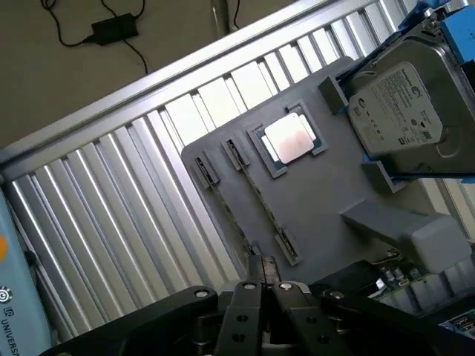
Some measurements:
> With pixel x increasing to the right, is the image centre's x minus the power adapter's x-coordinate positive or negative?
positive
> With x growing to the right, is centre_x minus the power adapter's x greater than zero?
yes
> Which half of the picture would contain the part of the grey holder located at (434, 241), right or left, after a flip that keeps the top and bottom edges where they are?
left
